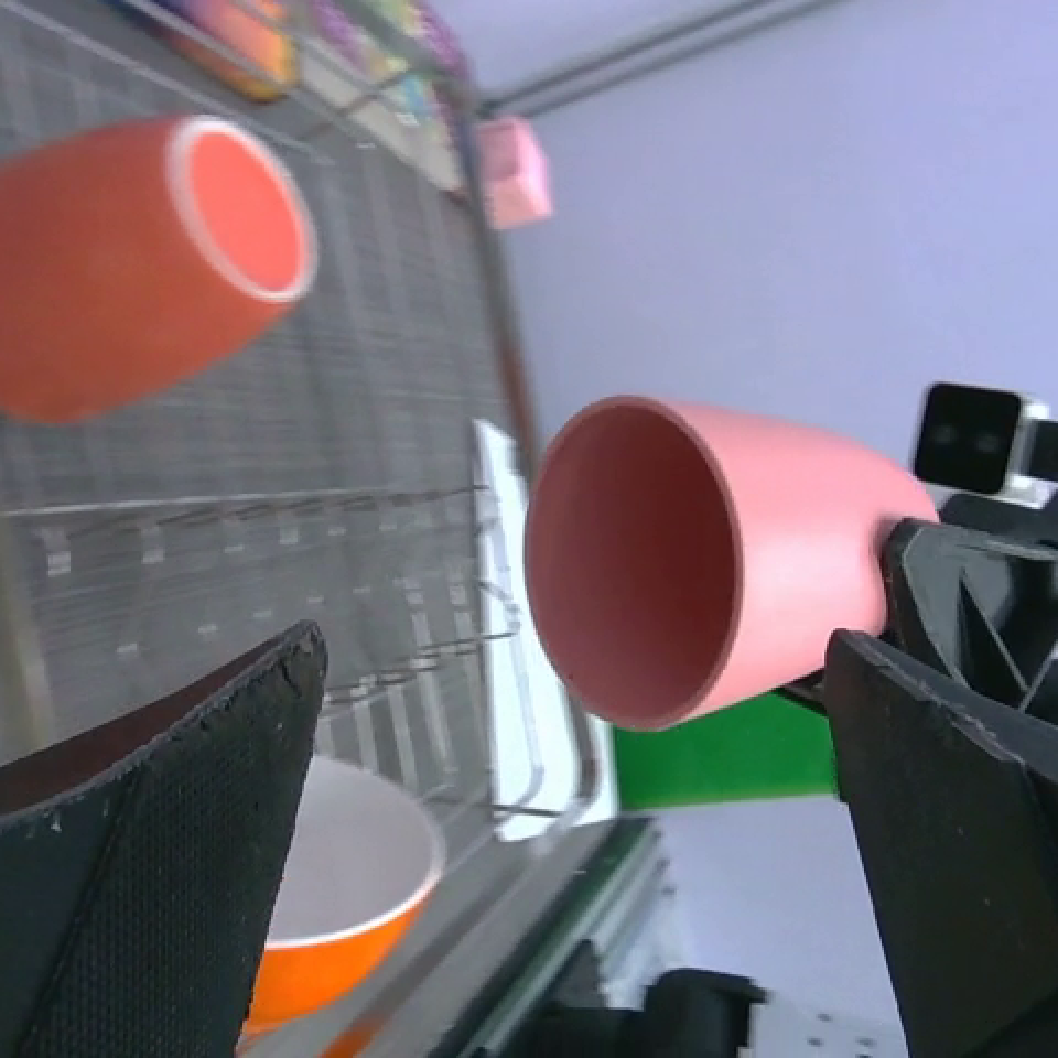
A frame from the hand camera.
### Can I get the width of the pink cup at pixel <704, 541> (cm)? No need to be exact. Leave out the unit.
9

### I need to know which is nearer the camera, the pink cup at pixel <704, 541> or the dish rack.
pink cup

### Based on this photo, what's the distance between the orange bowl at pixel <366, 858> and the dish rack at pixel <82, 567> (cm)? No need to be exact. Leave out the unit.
16

